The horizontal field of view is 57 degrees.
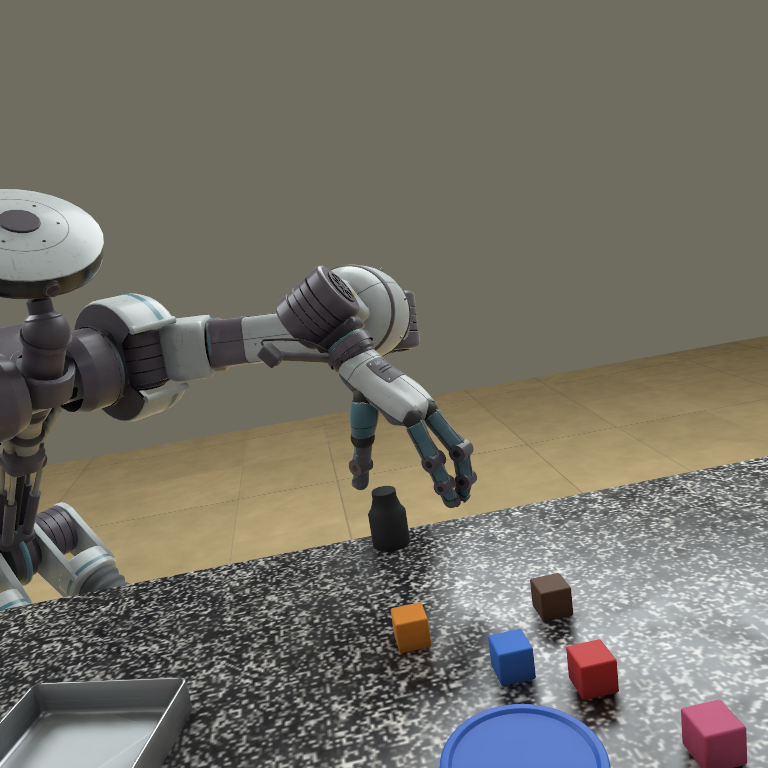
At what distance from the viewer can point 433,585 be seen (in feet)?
2.70

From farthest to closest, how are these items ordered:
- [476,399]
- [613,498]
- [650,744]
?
1. [476,399]
2. [613,498]
3. [650,744]

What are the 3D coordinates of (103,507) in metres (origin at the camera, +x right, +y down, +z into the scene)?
(-1.457, 0.642, 3.681)

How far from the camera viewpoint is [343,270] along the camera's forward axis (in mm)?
1005

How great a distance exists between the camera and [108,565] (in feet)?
4.91

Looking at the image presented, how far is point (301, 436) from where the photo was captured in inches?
172.76

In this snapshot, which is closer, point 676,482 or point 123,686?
point 123,686

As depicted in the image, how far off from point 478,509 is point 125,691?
2.44m

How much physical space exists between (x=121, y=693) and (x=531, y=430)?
3.38 m

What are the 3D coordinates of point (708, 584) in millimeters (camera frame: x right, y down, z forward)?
(342, 211, 746)

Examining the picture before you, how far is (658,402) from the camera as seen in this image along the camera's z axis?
403.6 cm

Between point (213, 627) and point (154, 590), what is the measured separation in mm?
146

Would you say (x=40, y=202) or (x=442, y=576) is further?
(x=40, y=202)

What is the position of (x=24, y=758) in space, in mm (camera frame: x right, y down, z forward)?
(-321, 335, 633)

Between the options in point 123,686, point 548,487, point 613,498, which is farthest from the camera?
point 548,487

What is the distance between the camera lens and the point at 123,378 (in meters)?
1.26

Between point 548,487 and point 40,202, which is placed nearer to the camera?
point 40,202

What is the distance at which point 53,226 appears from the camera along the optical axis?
111.4cm

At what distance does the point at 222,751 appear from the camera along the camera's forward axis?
2.001ft

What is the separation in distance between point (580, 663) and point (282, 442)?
12.484 ft

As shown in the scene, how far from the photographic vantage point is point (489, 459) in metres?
3.56

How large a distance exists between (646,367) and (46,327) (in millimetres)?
4334

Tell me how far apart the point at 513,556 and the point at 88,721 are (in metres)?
0.49
